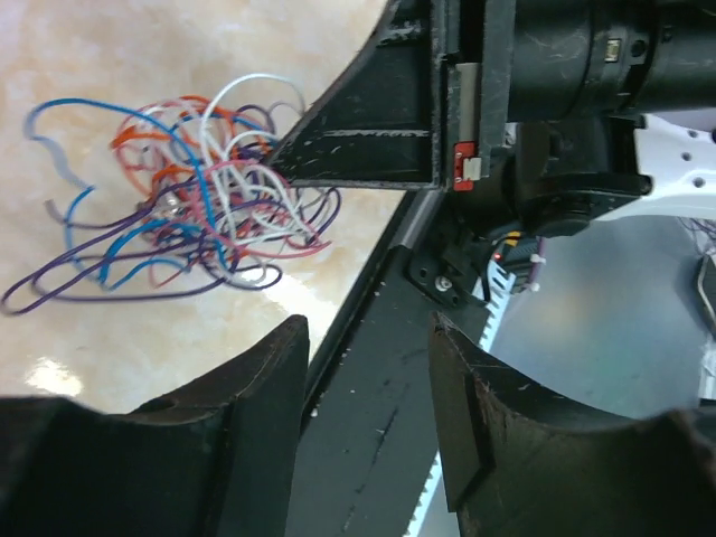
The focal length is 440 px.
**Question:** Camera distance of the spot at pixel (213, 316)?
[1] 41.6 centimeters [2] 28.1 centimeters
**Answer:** [2]

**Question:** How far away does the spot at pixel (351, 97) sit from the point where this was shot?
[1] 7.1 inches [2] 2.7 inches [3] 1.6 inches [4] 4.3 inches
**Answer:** [1]

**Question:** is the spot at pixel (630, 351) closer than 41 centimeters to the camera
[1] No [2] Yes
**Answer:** [1]

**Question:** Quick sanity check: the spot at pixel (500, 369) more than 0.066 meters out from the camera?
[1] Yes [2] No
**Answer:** [1]

